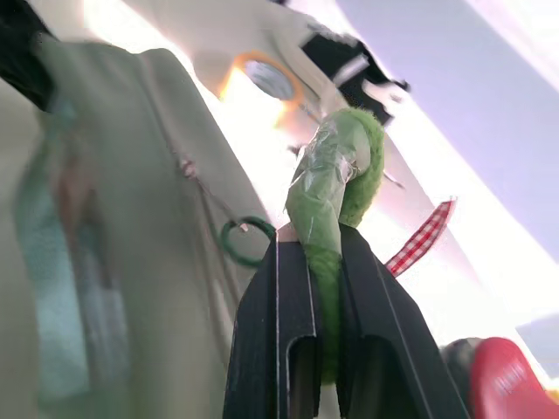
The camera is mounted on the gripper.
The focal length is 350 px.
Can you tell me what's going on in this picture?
A dark gripper holds a fuzzy green item with clear plastic on it above a pale surface scattered with things like a roll of tape, a green loop and a red checkered strip.
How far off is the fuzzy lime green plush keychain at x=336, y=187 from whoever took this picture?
3.2 inches
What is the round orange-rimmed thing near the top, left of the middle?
It looks like a roll of tape.
